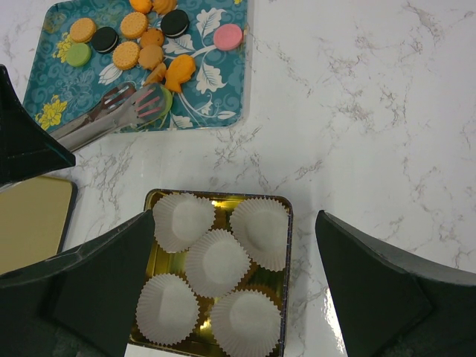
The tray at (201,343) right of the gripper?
no

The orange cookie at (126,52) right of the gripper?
no

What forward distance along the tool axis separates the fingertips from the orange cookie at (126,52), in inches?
14.5 inches

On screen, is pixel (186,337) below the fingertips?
yes

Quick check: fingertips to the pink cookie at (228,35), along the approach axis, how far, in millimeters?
358 millimeters

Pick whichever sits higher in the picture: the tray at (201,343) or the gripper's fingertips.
the gripper's fingertips

